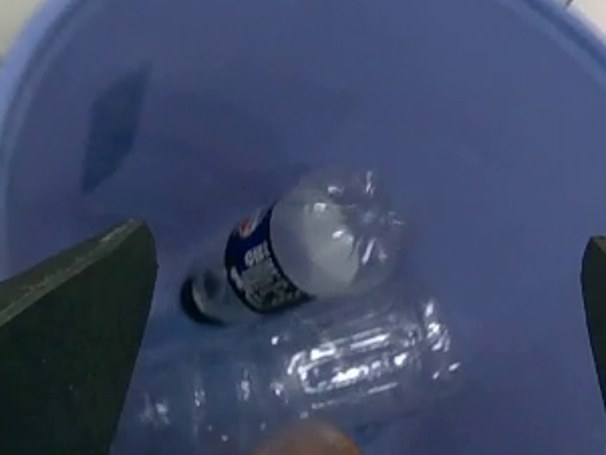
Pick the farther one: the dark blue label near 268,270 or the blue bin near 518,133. The dark blue label.
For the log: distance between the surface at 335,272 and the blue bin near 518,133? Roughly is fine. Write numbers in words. Twelve centimetres.
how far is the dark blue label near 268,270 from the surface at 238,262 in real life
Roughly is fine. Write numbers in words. Two centimetres.
